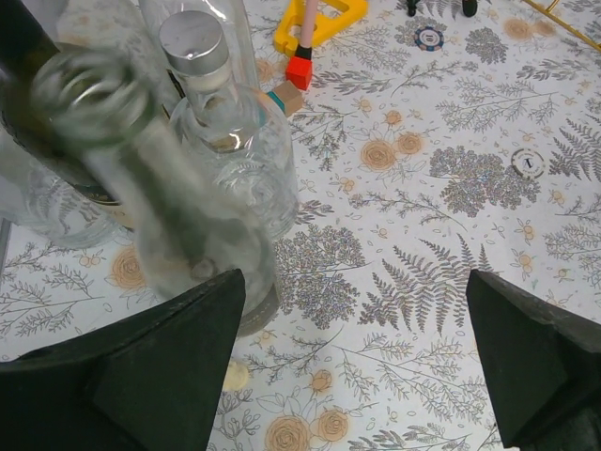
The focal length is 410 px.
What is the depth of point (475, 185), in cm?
46.0
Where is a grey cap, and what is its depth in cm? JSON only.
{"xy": [191, 32], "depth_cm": 21.2}
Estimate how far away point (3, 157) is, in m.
0.274
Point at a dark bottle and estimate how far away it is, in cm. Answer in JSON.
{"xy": [0, 25], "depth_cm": 17.8}
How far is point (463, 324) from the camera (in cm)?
40.4
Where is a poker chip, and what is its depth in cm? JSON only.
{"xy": [429, 38], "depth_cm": 52.9}
